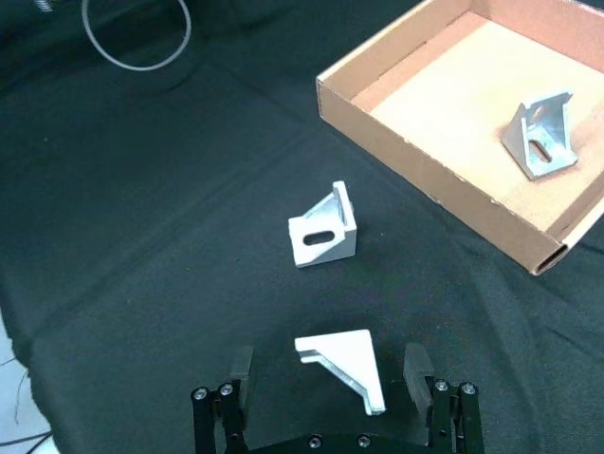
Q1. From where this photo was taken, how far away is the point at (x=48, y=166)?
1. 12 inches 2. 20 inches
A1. 1.

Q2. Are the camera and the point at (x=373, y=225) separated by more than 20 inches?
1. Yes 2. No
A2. 2.

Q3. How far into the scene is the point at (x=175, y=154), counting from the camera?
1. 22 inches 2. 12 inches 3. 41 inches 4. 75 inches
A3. 2.

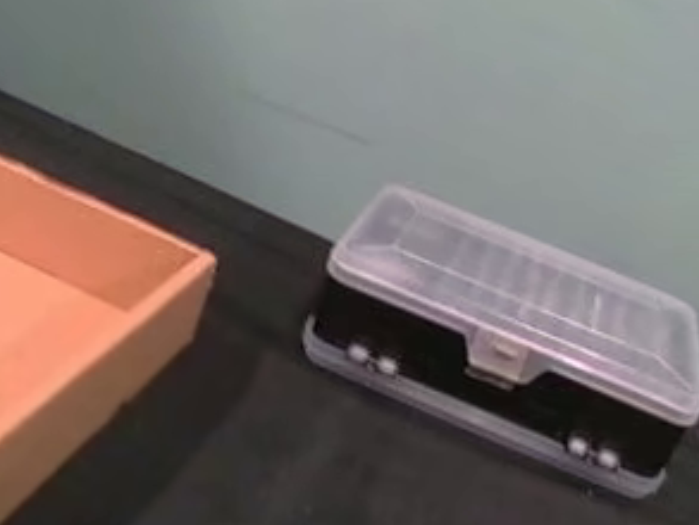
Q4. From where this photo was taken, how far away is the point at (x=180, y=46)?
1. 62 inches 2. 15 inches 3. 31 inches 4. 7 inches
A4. 3.

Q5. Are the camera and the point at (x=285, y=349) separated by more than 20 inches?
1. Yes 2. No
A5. 2.

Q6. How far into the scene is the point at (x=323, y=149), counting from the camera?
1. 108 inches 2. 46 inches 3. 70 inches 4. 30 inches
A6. 4.

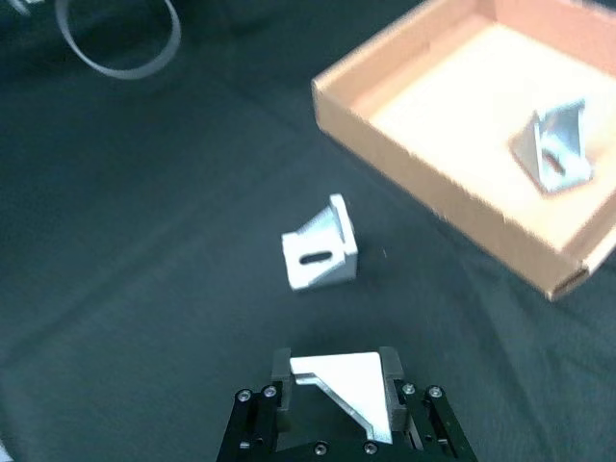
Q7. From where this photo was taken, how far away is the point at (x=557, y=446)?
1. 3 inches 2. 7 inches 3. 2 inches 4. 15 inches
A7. 2.

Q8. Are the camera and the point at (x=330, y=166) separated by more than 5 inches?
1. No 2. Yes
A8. 2.

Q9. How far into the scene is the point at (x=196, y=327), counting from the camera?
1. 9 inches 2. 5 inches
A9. 1.

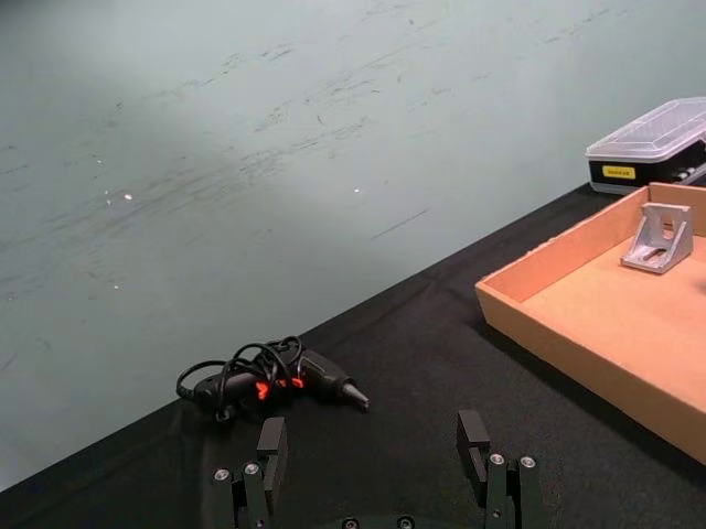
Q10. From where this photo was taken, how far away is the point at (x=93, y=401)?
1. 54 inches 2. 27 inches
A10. 2.

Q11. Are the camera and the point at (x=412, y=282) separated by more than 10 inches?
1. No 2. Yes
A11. 2.

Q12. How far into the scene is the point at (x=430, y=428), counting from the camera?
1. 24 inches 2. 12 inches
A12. 2.

